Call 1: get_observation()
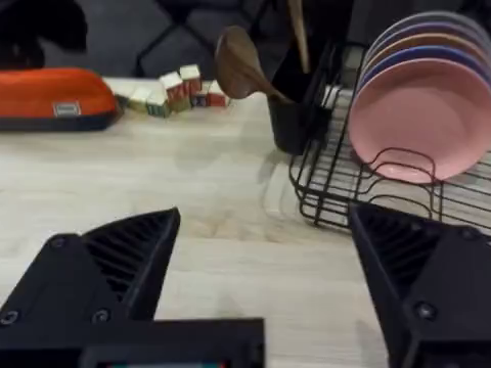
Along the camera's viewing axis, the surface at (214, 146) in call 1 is 58.0 cm out.
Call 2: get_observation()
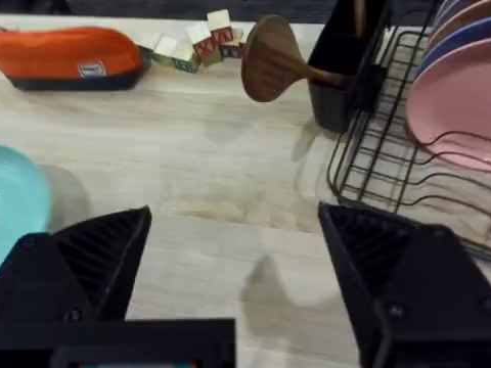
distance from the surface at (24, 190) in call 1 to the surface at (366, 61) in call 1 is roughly 51.7 cm
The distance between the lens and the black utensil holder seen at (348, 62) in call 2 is 44.2 cm.
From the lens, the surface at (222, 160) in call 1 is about 56.2 cm away.
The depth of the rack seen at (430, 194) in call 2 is 45.5 cm.
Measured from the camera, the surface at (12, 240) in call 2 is 40.9 cm away.
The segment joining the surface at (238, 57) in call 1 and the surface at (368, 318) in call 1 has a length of 31.9 cm.
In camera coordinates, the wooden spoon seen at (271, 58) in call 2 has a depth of 32.2 cm.
